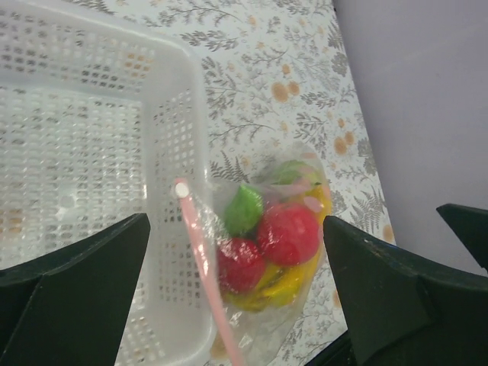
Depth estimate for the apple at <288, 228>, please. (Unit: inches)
around 13.4 in

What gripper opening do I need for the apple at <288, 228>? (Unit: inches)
around 2.8 in

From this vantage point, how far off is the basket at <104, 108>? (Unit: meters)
around 0.374 m

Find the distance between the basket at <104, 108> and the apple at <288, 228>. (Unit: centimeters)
around 27.1 cm

